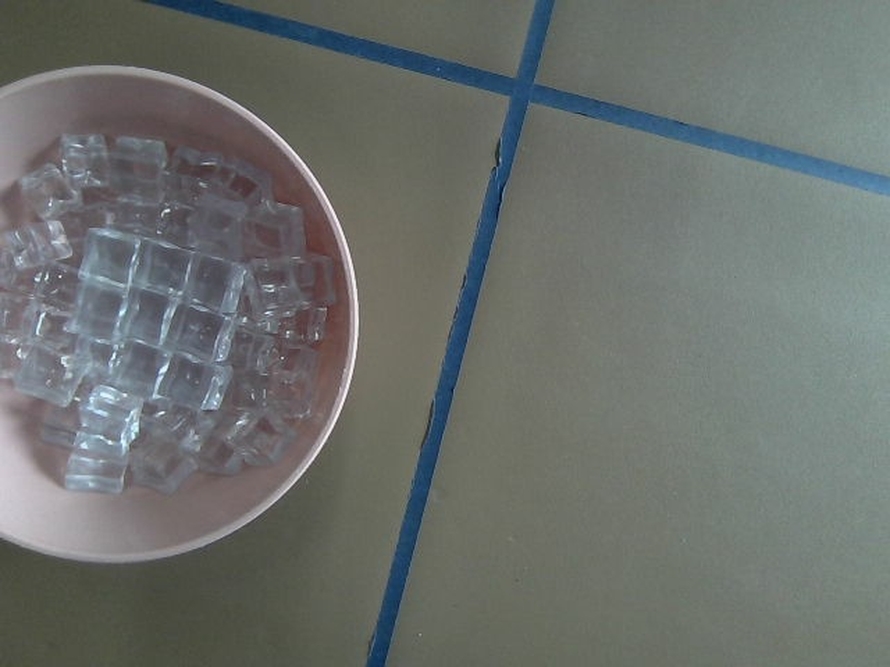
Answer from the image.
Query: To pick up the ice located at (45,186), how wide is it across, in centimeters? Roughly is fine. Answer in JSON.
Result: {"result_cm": 2}
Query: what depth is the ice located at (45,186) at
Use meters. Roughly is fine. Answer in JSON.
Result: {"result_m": 0.30}
